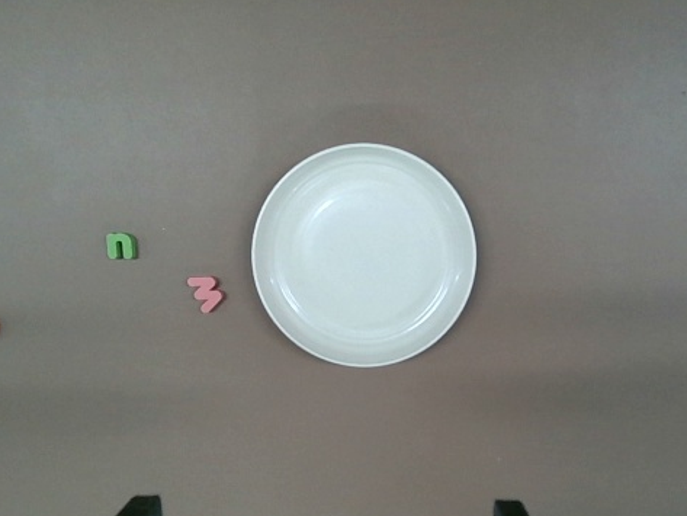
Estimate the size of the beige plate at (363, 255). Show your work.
Physical size ≈ 19.9 cm
Edges: (251, 255), (477, 255)
Apparent size = 477 − 251 = 226 px
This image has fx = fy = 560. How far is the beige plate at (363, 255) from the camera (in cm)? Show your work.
Distance = focal length × physical size ÷ apparent size = 560 × 19.9 ÷ 226 = 49.3 cm
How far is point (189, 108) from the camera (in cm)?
49.8
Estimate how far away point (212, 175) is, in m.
0.509
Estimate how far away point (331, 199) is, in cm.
50.6
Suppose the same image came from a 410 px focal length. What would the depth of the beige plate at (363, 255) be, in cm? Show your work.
Distance = focal length × physical size ÷ apparent size = 410 × 19.9 ÷ 226 = 36.1 cm
